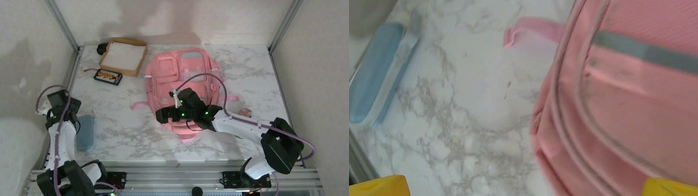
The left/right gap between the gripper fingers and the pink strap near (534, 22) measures 1 cm right.
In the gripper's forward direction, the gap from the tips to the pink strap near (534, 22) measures 23 cm.
